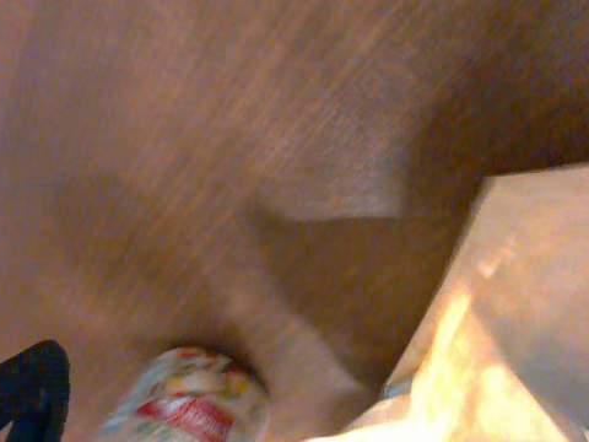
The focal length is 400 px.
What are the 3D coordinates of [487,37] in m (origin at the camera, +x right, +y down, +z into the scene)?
(0.052, -0.050, 0.104)

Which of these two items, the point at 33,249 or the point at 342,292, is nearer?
the point at 342,292

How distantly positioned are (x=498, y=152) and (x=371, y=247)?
54 mm

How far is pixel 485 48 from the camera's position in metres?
0.106

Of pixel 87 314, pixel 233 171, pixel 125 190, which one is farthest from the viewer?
pixel 87 314

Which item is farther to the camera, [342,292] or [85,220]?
[85,220]

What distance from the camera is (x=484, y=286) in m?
0.141

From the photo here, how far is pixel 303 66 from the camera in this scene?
0.404 feet

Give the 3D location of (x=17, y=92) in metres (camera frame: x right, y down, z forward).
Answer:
(-0.110, -0.051, 0.163)

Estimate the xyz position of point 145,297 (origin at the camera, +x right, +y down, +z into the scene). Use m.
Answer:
(-0.074, 0.038, 0.201)

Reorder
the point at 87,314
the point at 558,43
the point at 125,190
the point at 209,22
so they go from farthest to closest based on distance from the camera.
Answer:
the point at 87,314, the point at 125,190, the point at 209,22, the point at 558,43

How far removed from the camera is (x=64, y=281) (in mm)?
215

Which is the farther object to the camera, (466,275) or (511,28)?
(466,275)

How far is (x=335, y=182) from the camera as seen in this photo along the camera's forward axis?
5.47 inches

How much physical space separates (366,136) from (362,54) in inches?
0.98

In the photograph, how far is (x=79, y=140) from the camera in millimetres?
165

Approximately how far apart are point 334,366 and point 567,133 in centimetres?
13.4

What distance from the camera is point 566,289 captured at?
0.434 feet

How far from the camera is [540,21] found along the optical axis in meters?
0.099

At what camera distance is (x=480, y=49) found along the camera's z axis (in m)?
0.106

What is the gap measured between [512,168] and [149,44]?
0.124 metres

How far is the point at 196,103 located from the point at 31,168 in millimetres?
94

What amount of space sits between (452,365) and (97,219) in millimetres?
167
